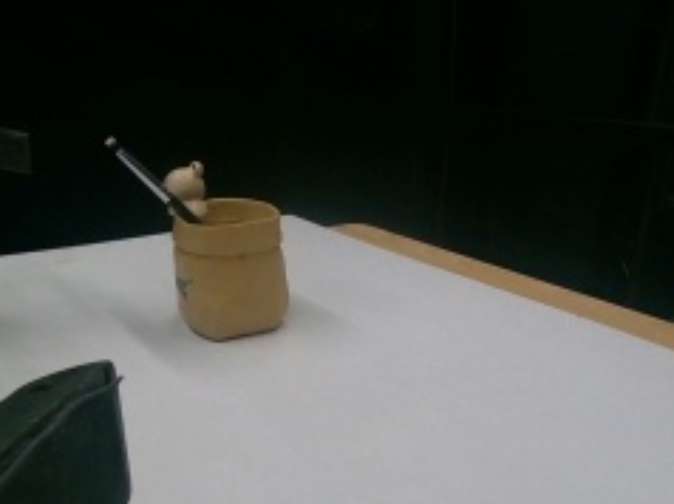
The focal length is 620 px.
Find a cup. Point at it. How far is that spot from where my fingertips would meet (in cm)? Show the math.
Where the fingertips would meet: pixel (418, 375), depth ≈ 11.2 cm
Cup: pixel (227, 264), depth ≈ 37.9 cm
Ahead = object depth - fingertip depth = 37.9 - 11.2 = 26.7 cm
Right of the fingertips ≈ -9.6 cm
Down from the fingertips ≈ -5.3 cm
Distance = √(ahead² + right² + down²) = √(26.7² + (-9.6)² + (-5.3)²) = 28.9 cm
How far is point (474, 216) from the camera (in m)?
1.570
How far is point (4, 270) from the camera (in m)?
0.513
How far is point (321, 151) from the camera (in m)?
1.246
